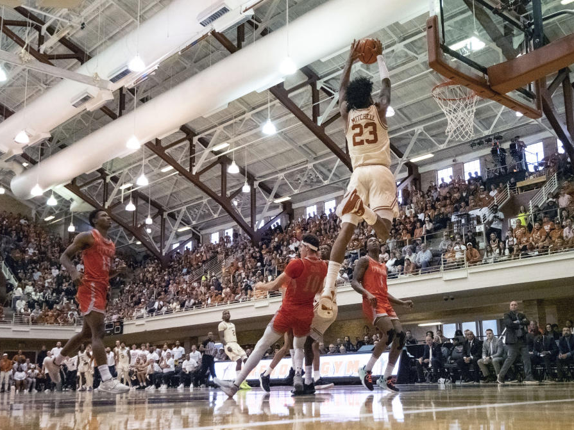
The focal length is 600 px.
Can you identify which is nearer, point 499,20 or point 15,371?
point 499,20

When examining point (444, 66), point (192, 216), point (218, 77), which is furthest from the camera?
point (192, 216)

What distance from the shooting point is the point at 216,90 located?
56.4 ft

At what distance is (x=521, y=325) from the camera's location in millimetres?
12138

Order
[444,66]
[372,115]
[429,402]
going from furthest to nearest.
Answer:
[444,66] > [372,115] > [429,402]

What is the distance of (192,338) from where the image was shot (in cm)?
2900

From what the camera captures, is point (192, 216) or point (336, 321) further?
point (192, 216)

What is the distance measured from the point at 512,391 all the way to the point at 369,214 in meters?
3.27

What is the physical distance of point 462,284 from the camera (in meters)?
17.4

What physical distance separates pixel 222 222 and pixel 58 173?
37.9 ft

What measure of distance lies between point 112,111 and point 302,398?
64.5 feet

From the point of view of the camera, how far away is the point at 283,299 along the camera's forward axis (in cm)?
683

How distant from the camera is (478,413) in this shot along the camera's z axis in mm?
3479

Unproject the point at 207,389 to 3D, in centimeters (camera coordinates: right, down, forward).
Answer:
(-179, 393, 1336)

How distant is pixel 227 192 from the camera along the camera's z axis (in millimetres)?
30649

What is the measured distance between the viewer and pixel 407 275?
60.0 feet

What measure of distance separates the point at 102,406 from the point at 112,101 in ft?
67.9

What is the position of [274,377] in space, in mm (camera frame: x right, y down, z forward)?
(-355, 4489, 16467)

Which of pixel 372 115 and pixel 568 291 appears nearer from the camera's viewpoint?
pixel 372 115

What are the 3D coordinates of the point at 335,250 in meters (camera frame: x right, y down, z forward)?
(0.46, 0.34, 5.67)

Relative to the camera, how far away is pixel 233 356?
1236 centimetres

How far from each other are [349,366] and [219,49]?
481 inches

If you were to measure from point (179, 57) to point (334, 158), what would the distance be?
8257 mm
